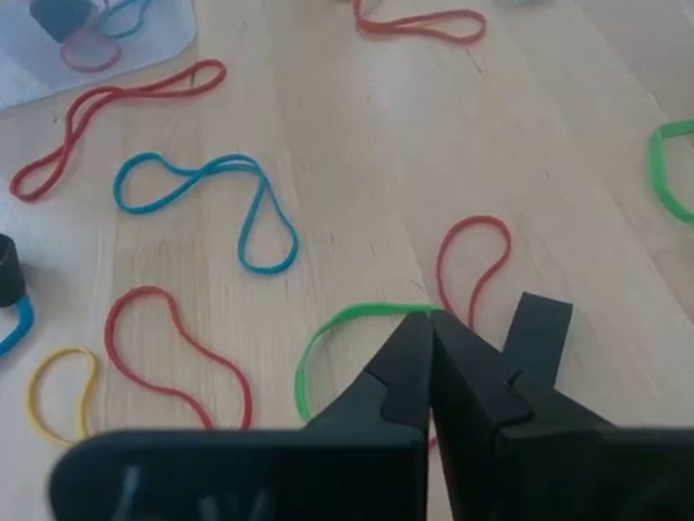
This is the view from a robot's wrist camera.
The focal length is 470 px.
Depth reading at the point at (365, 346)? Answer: roughly 190 mm
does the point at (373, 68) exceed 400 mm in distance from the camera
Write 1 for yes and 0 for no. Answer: 0
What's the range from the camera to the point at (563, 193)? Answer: roughly 207 mm
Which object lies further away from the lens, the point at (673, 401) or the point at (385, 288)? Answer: the point at (385, 288)
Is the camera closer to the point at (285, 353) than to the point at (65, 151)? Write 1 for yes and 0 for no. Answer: 1
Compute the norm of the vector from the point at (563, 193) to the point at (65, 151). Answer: roughly 274 mm
